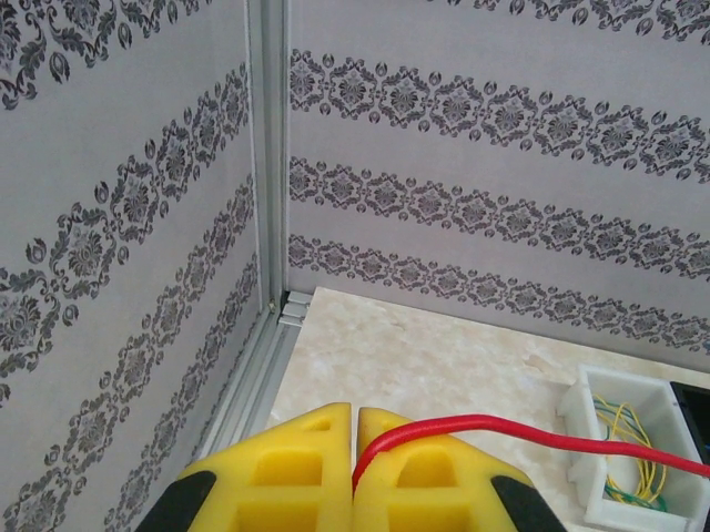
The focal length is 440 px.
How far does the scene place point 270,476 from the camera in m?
0.075

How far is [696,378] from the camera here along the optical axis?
2.217 ft

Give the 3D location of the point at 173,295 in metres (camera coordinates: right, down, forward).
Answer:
(-0.166, 0.024, 0.414)

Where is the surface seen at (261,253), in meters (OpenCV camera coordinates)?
(-0.129, -0.025, 0.656)

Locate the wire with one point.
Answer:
(499,423)

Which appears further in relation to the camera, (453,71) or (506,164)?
(506,164)

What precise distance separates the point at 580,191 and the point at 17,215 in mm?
554

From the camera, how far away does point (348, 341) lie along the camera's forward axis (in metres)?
0.661

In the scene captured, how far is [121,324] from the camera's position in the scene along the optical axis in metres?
0.337

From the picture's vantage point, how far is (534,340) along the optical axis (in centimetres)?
69.6

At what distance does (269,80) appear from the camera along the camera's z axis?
0.477 meters

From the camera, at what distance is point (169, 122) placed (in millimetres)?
341

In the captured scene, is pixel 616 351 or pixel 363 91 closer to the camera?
pixel 363 91

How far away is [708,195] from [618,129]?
0.144 m

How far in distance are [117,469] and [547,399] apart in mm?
545

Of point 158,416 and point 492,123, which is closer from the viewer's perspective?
point 158,416

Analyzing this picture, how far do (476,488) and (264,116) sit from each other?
0.499m

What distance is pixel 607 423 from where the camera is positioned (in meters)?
0.591
